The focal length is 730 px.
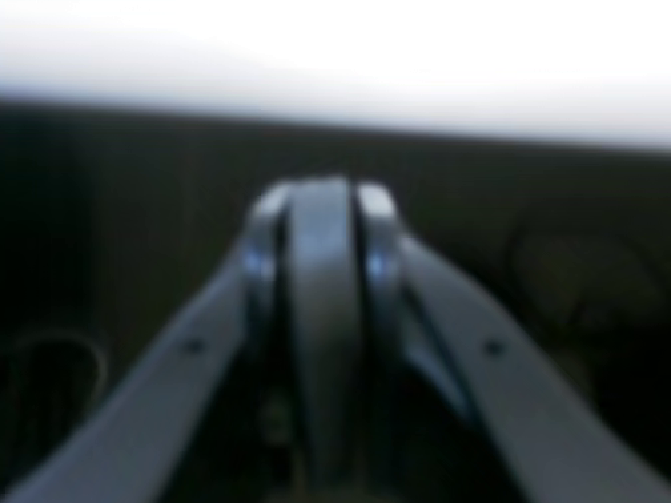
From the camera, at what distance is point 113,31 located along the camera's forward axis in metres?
0.160

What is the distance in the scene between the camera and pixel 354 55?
169 millimetres

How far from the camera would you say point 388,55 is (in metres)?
0.170

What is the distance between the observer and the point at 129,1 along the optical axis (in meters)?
0.160

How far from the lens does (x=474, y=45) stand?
172 millimetres

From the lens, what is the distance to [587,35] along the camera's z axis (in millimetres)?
176

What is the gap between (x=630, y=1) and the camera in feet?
0.587

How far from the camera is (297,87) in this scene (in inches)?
6.50

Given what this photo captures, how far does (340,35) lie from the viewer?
0.168m

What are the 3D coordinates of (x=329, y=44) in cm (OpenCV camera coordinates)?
(-0.1, -4.6, 16.8)
